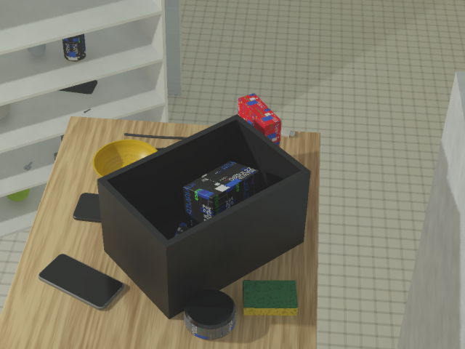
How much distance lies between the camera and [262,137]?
5.391 ft

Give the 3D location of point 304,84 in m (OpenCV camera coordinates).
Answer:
(0.279, -0.346, 3.585)

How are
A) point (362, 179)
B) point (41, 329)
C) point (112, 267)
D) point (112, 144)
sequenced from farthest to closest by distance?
point (362, 179) → point (112, 144) → point (112, 267) → point (41, 329)

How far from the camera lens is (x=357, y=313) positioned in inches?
107.08

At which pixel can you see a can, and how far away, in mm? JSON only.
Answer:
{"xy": [210, 314], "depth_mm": 1510}

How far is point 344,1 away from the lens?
4.065 meters

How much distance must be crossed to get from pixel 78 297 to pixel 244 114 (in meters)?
0.457

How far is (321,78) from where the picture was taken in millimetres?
3616

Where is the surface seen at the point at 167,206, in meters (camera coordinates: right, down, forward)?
(-0.118, 0.058, 1.690)

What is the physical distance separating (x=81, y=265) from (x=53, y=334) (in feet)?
0.488

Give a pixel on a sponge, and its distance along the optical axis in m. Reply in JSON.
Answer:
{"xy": [269, 297], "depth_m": 1.552}

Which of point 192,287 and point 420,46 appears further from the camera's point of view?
point 420,46

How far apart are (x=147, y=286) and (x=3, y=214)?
5.070ft

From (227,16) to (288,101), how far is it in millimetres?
644

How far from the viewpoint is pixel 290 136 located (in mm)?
1914

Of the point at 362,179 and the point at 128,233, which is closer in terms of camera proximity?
the point at 128,233

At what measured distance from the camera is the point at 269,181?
5.498 feet

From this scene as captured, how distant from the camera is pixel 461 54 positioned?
376.7cm

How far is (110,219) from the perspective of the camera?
1578 mm
